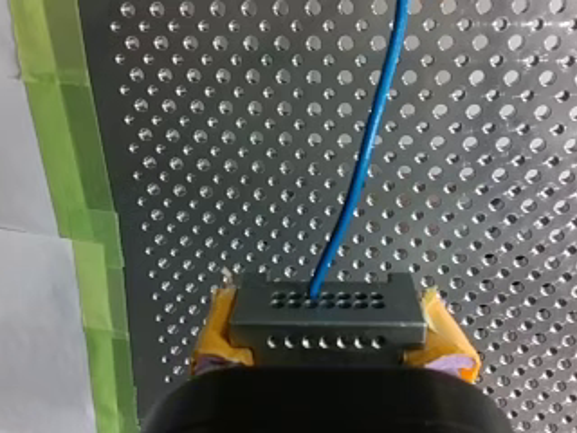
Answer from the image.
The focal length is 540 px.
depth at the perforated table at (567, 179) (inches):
13.2
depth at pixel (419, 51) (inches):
12.9
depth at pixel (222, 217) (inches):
15.7
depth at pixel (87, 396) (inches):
19.7
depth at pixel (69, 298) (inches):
18.2
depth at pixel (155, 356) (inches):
18.2
